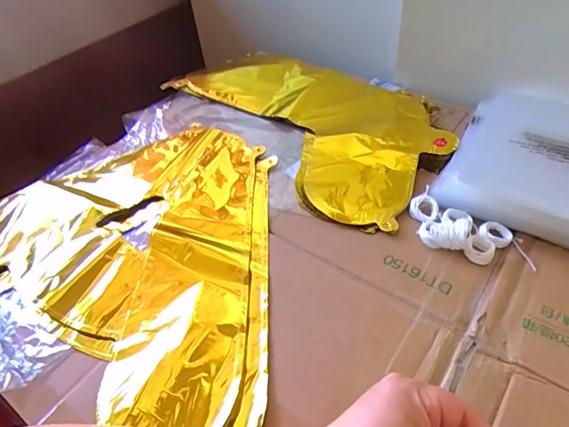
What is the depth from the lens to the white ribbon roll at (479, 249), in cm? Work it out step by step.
Edges: (465, 243), (493, 257)
Physical size across the line of sight ≈ 2.8 cm
Apparent size = √((493 − 465)² + (257 − 243)²) = 31 px
Focal length ≈ 440 px
Distance from the camera = focal length × physical size ÷ apparent size = 440 × 2.8 ÷ 31 = 39.7 cm
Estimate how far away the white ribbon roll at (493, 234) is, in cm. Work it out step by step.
Edges: (482, 223), (509, 243)
Physical size across the line of sight ≈ 3.2 cm
Apparent size = √((509 − 482)² + (243 − 223)²) = 34 px
Distance from the camera = focal length × physical size ÷ apparent size = 440 × 3.2 ÷ 34 = 41.4 cm
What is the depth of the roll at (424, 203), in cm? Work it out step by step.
Edges: (426, 185), (426, 221)
Physical size across the line of sight ≈ 3.6 cm
Apparent size = 221 − 185 = 36 px
Distance from the camera = focal length × physical size ÷ apparent size = 440 × 3.6 ÷ 36 = 44.0 cm
